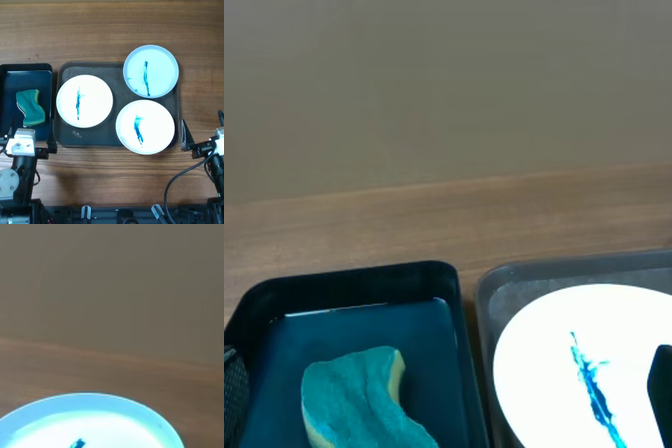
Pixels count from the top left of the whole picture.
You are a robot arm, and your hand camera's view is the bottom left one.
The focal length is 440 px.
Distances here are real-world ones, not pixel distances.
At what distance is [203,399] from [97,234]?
0.855 ft

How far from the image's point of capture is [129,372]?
591mm

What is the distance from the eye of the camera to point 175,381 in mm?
565

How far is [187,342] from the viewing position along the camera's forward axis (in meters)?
0.610

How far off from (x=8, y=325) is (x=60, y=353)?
10.4cm

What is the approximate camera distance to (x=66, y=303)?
0.647 meters

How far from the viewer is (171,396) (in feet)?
1.738

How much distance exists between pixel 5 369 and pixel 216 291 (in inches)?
11.81

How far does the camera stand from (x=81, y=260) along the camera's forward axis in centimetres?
61.7

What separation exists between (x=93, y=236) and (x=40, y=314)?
0.146 m

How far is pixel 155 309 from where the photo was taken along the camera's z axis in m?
0.609

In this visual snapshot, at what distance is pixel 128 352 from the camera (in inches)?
25.31

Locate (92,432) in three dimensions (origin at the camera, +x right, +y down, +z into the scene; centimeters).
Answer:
(-1.8, 9.1, 40.6)

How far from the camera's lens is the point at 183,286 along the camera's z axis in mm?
584

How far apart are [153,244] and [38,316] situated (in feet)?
0.684

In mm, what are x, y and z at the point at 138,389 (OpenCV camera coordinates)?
(35, 68, 545)

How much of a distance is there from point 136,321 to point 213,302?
0.371ft

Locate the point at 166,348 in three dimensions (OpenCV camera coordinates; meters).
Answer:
(0.080, 0.018, 0.623)
